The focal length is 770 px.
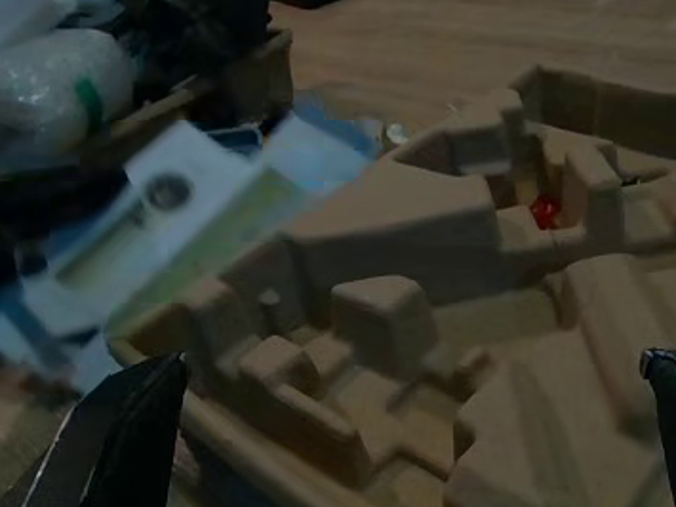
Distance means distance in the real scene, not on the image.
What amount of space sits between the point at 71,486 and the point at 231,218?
0.293 metres

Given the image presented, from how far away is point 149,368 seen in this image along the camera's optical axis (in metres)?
0.096

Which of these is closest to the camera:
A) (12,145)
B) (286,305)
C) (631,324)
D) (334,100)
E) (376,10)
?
(631,324)

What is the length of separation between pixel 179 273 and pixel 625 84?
0.759 ft

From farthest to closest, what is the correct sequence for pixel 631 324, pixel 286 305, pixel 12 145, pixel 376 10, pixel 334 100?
1. pixel 376 10
2. pixel 334 100
3. pixel 12 145
4. pixel 286 305
5. pixel 631 324

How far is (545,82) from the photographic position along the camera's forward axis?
40.7 cm

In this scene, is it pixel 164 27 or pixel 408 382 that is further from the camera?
pixel 164 27

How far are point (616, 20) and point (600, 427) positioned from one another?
1.558 ft

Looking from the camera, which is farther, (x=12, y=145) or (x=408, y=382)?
(x=12, y=145)

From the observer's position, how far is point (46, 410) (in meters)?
0.331

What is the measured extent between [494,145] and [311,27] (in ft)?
1.365

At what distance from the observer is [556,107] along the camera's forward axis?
40.7 cm

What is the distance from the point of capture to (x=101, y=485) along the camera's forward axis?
74 millimetres

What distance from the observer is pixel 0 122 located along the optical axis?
437 mm

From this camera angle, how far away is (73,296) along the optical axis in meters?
0.338

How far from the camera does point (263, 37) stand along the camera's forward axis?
1.723 feet

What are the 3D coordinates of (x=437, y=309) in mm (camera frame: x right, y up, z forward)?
(40, -23, 308)

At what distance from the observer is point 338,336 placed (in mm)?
296

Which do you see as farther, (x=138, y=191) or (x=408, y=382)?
(x=138, y=191)

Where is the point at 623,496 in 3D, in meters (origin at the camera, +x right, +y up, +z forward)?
(0.078, -0.066, 0.206)

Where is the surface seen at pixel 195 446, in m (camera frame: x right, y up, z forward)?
(-0.052, -0.071, 0.283)

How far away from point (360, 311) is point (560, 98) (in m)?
0.191
